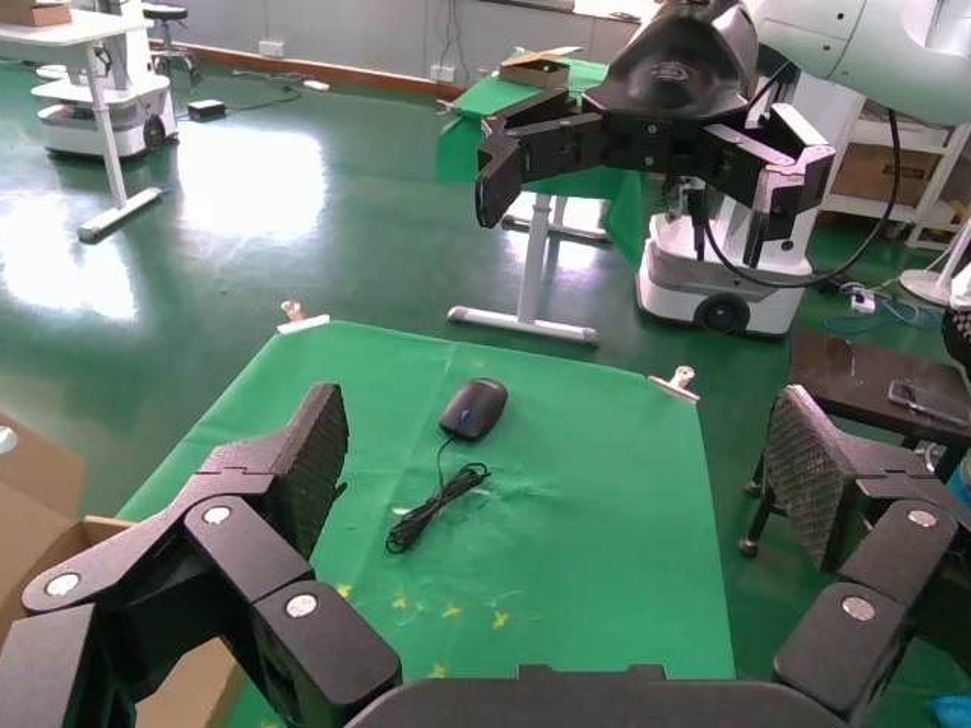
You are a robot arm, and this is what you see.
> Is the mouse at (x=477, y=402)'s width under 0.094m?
Yes.
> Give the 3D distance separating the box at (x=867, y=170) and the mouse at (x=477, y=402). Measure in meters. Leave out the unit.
2.9
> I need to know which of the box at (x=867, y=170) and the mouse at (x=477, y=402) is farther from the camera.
box
